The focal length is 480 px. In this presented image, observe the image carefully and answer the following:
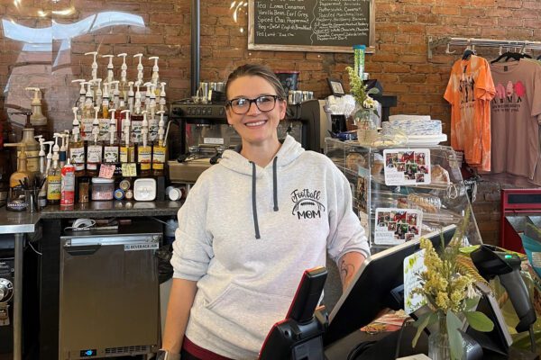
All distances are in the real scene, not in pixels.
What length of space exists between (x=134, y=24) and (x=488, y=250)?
124 inches

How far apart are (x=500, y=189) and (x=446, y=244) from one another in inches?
132

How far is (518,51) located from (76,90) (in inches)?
140

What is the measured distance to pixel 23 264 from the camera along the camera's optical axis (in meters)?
2.86

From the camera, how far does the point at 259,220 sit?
1438 mm

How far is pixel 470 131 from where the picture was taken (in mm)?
3709

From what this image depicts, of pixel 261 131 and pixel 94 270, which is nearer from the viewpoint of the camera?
pixel 261 131

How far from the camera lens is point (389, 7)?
388 cm

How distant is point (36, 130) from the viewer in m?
3.35

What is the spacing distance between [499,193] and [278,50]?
2.23 meters

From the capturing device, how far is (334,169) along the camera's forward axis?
155 cm

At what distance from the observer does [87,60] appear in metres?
3.51

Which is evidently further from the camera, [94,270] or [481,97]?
[481,97]

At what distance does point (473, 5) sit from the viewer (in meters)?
3.99

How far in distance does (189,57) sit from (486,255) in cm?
298

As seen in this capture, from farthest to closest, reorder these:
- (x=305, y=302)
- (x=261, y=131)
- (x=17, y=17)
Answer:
(x=17, y=17) → (x=261, y=131) → (x=305, y=302)

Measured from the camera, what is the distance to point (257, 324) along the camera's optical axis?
1.35 meters

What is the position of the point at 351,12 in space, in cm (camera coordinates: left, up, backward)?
(-63, 132, -379)

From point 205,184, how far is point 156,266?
146 centimetres

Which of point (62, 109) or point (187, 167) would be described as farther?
point (62, 109)

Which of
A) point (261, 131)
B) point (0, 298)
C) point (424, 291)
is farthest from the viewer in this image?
point (0, 298)

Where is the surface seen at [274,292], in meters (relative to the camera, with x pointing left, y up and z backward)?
(-0.01, -0.32, -1.38)

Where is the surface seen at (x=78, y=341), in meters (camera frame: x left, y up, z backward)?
(1.08, -0.92, -2.73)
